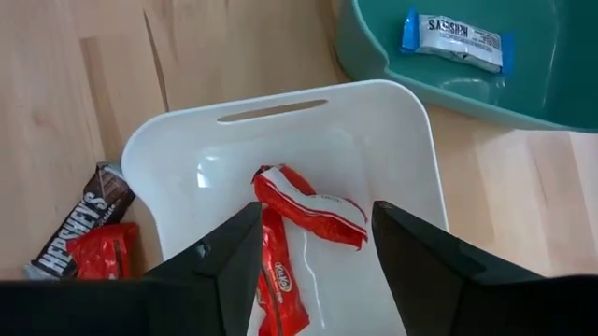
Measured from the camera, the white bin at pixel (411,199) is 166 millimetres away.
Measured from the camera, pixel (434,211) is 149 millimetres away.
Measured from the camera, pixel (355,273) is 213 millimetres away.
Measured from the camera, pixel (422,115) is 141 millimetres away.
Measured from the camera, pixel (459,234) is 231 millimetres away.
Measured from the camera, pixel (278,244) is 190 millimetres away.
